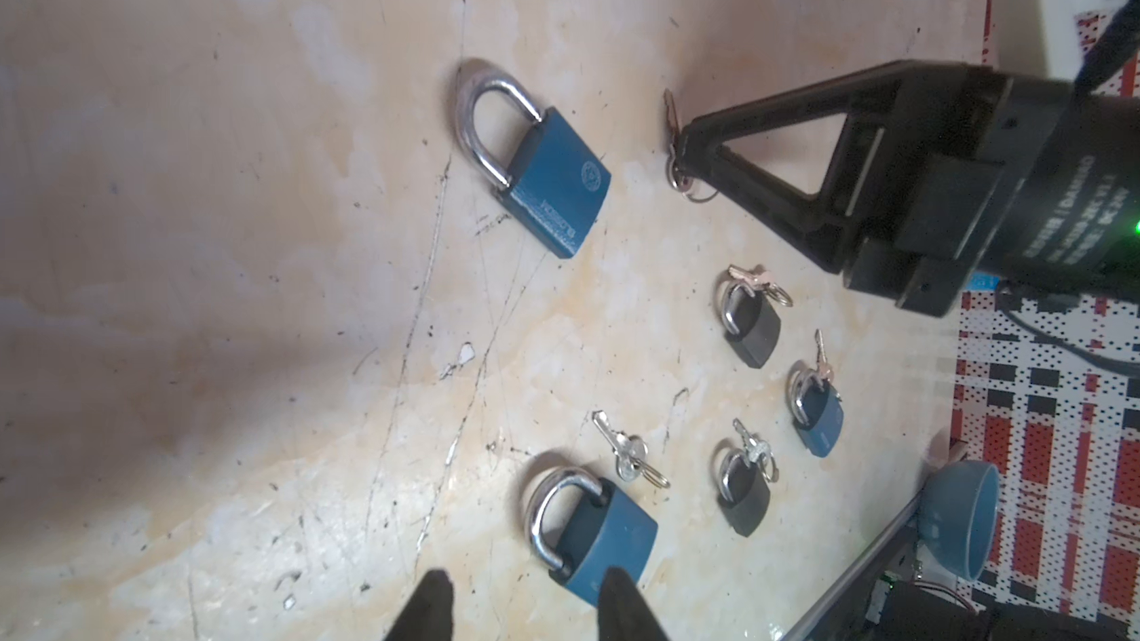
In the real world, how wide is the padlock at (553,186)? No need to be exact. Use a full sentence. The true width of the padlock at (553,186) is 3cm.
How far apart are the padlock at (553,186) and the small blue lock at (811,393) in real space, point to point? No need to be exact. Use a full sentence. Taking depth into account, the padlock at (553,186) and the small blue lock at (811,393) are 25cm apart.
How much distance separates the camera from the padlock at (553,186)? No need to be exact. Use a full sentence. The distance from the camera to the padlock at (553,186) is 16cm.
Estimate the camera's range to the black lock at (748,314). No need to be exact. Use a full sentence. Relative to the camera, the black lock at (748,314) sits at a depth of 25cm.
